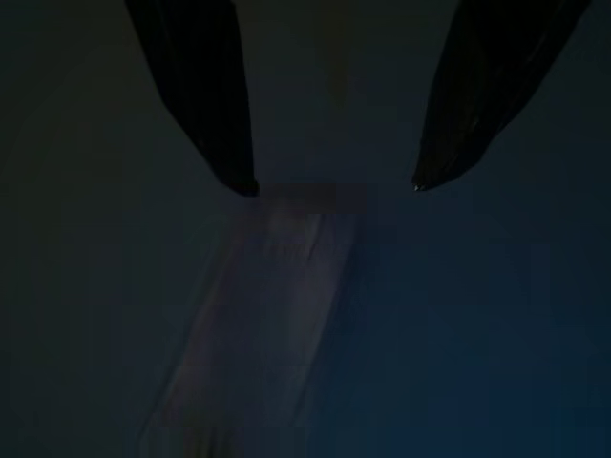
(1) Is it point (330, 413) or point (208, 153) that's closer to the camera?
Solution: Point (208, 153) is the nearer one.
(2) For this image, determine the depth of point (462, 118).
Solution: That's 7.7 cm.
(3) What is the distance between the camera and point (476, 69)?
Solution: 7.1 cm.
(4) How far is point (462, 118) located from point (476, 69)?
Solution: About 1.0 cm, straight-line.
